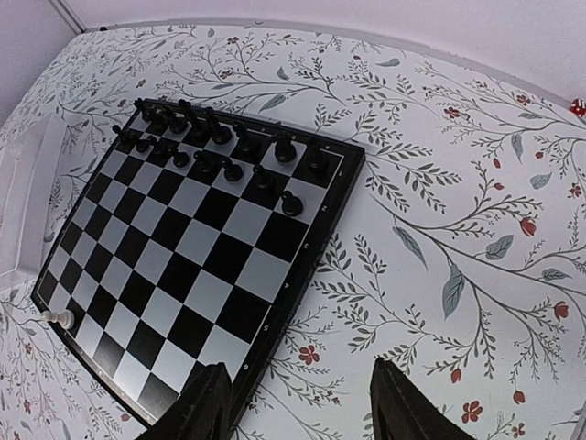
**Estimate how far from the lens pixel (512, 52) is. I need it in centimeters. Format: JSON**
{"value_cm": 25.8}

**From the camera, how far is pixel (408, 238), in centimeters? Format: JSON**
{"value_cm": 22.5}

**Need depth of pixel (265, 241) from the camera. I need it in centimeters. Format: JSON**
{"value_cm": 23.1}

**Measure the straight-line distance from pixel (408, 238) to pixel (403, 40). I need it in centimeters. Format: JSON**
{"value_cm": 25.7}

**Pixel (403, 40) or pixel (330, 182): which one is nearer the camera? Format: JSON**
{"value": "pixel (330, 182)"}

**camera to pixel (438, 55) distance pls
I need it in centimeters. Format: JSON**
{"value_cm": 30.2}

